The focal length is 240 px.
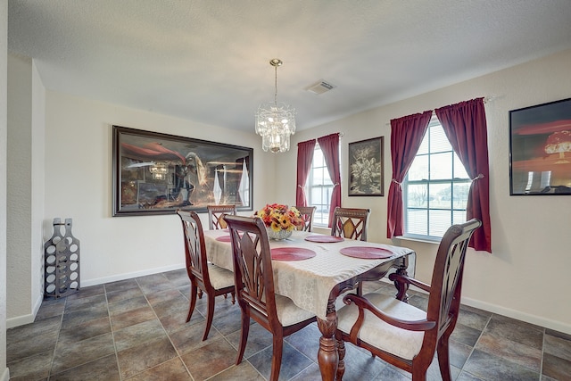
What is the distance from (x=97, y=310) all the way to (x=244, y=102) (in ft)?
9.87

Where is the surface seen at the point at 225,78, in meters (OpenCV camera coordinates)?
(-0.68, -1.26, 2.65)

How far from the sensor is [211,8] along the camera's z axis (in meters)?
1.67

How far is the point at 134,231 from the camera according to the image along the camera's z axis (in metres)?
3.53

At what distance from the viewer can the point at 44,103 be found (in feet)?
9.38

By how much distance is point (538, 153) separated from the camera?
2219 mm

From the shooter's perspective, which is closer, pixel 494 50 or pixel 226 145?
pixel 494 50

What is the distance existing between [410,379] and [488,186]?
2.05 metres

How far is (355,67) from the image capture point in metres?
2.42

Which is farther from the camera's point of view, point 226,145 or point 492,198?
point 226,145

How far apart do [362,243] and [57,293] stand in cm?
354

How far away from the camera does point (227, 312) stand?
2.50 m

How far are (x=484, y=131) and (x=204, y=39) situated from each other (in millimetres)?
2891

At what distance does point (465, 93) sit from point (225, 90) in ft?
9.28

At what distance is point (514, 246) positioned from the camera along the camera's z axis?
236 cm

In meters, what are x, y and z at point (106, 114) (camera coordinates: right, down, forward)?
(-2.53, -1.07, 3.33)

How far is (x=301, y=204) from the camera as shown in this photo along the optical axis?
14.8ft

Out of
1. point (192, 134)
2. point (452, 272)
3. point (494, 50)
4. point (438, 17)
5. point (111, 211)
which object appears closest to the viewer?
point (452, 272)

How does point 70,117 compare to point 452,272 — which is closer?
point 452,272

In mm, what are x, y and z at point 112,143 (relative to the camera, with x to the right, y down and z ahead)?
(-2452, -672, 3344)

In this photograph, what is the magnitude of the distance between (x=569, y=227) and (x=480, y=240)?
643 mm

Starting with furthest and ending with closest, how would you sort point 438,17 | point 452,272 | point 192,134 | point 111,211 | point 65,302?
1. point 192,134
2. point 111,211
3. point 65,302
4. point 438,17
5. point 452,272

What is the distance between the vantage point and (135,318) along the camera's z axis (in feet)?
7.65
